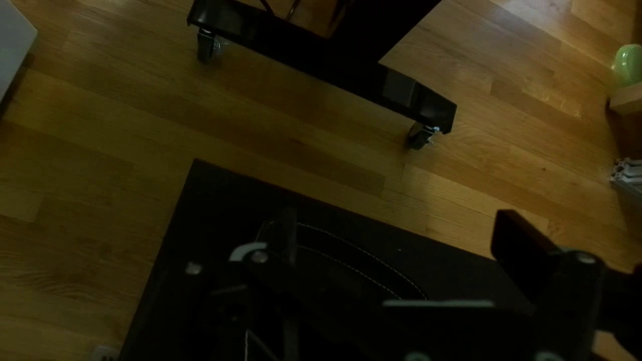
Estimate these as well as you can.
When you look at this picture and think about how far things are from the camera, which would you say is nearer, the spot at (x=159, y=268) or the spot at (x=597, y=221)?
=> The spot at (x=159, y=268).
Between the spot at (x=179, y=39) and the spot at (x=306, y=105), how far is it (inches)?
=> 12.9 in.
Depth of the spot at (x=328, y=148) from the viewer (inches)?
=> 36.1 in.
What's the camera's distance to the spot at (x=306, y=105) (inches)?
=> 35.9 in.
